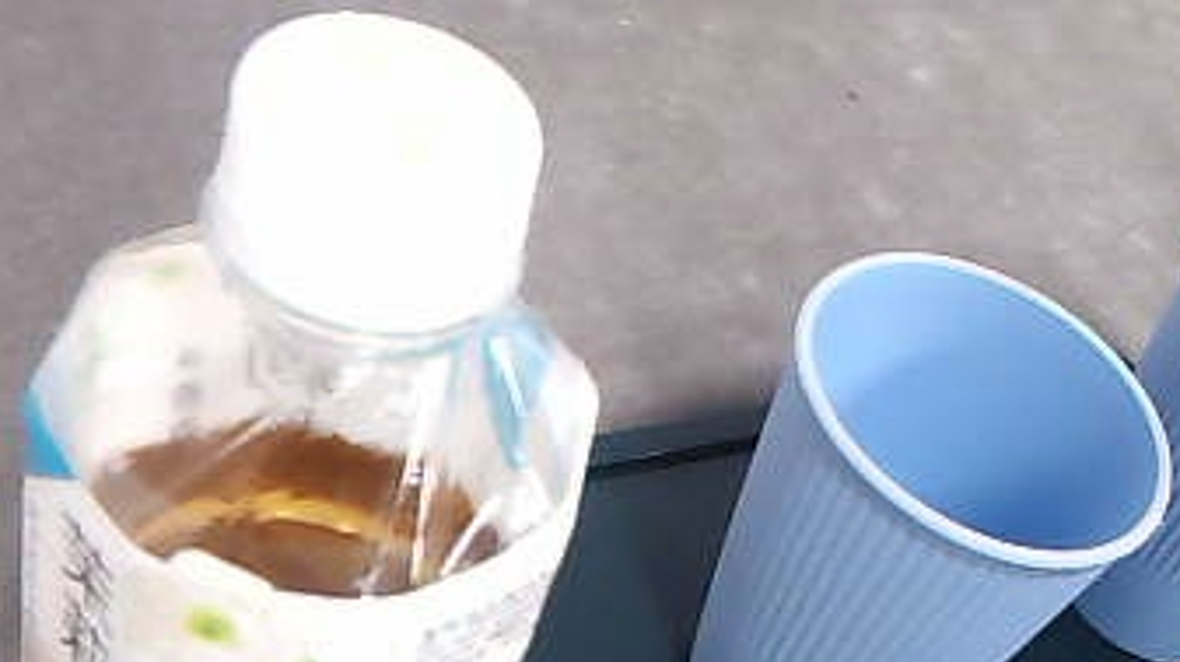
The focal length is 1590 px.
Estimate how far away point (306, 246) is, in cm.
15.8
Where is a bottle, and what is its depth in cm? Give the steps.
Location: (309, 436)
Opposite edges: (27, 495), (518, 661)
Apparent span = sqrt((518 - 27)**2 + (661 - 495)**2) = 518 px
Actual span ~ 5.9 cm
Distance from the camera = focal length * actual span / apparent span = 1590 * 5.9 / 518 = 18.1 cm
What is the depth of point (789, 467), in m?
0.318
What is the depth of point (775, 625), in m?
0.337
